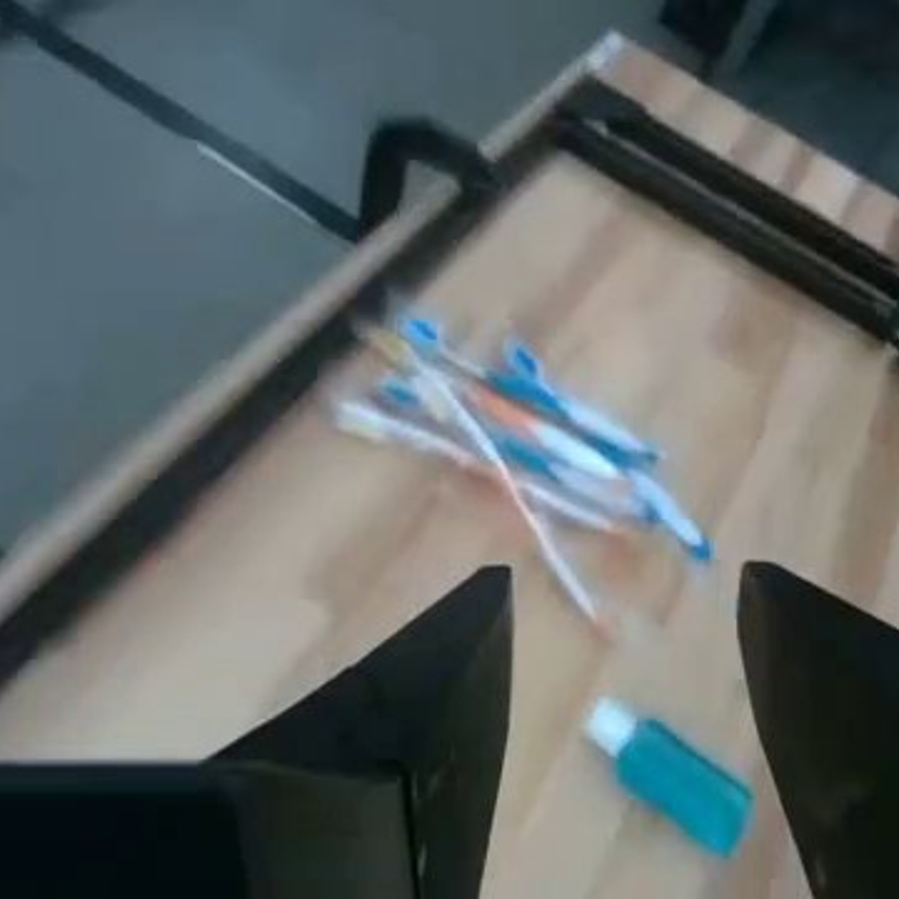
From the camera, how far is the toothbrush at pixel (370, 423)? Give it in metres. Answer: It's 0.469 m away.
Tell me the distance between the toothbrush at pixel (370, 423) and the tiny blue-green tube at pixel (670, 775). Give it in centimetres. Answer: The distance is about 25.1 cm.
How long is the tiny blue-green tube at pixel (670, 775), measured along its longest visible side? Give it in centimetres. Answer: Somewhere around 9.0 cm.
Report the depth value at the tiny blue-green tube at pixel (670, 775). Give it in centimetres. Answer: 39.2 cm.
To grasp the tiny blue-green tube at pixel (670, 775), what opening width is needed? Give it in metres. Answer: About 0.034 m.
